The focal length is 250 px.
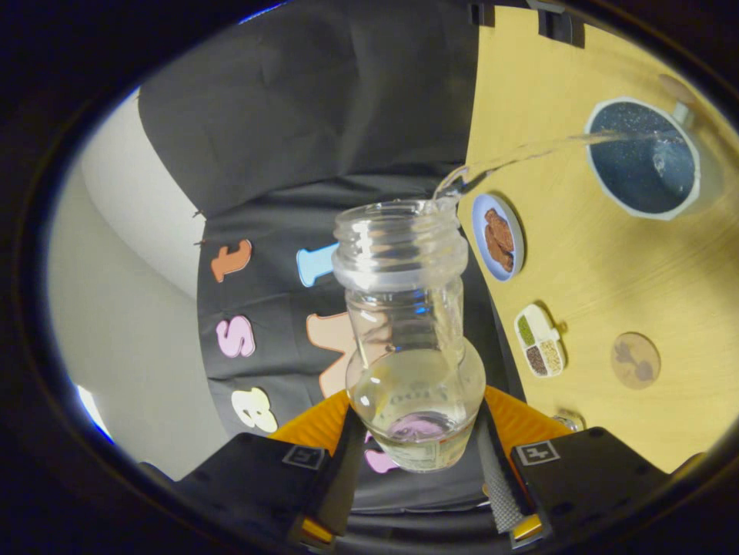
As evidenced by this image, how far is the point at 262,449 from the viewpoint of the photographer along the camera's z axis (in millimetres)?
69

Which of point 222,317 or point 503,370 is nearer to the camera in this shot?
point 503,370

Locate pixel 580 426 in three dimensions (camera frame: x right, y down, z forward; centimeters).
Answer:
(33.7, 29.7, 23.8)

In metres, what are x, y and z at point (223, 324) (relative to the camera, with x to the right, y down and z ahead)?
(-0.738, 0.245, 1.082)

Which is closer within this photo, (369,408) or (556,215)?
(369,408)

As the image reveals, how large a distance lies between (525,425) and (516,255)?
1.367ft

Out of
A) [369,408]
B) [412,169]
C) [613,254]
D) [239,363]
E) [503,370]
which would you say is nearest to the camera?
[369,408]

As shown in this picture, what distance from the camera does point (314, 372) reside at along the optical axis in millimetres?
839

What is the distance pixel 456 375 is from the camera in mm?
95

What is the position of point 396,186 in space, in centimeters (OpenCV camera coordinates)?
(10.5, -47.8, 109.3)

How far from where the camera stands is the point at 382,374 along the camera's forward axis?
97mm

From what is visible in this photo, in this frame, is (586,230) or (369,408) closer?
(369,408)

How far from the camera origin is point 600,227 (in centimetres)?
21.0

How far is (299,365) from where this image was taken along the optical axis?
0.867 meters

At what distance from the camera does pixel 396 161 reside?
1075 millimetres

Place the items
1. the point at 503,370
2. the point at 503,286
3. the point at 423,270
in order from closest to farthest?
the point at 423,270, the point at 503,286, the point at 503,370

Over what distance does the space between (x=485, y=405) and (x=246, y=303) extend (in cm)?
116.5

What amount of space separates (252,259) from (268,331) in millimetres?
434

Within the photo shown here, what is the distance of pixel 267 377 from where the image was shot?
0.895 m

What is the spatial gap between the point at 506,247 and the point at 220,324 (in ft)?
4.137

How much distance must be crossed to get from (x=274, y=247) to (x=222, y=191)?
59.4cm

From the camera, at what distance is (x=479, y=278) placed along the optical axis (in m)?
0.777

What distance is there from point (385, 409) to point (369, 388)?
1.3 centimetres
